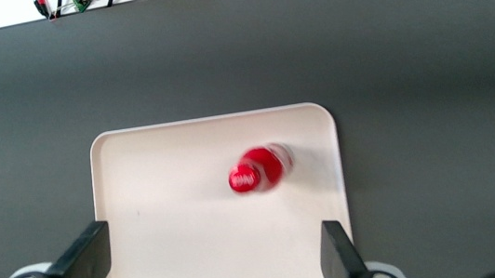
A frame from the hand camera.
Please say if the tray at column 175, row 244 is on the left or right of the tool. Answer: left
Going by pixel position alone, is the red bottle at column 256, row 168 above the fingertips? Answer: yes
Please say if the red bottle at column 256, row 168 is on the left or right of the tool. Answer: right
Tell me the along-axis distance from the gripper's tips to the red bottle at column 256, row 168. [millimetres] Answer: approx. 190 millimetres
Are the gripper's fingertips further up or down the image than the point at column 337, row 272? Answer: up
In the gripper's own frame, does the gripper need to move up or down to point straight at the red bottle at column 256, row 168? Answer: down
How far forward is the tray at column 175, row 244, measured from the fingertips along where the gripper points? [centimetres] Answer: approx. 34 centimetres
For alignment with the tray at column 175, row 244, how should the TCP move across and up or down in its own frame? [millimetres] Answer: left by 77 millimetres, down by 197 millimetres
